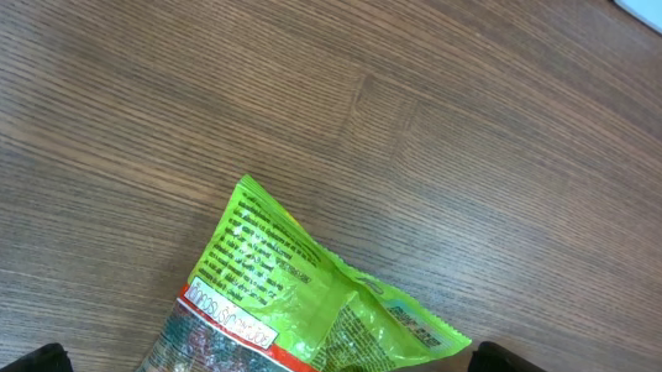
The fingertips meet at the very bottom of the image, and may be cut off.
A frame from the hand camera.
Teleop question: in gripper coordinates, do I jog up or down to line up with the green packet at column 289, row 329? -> down
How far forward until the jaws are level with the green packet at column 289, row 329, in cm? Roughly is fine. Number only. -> 8
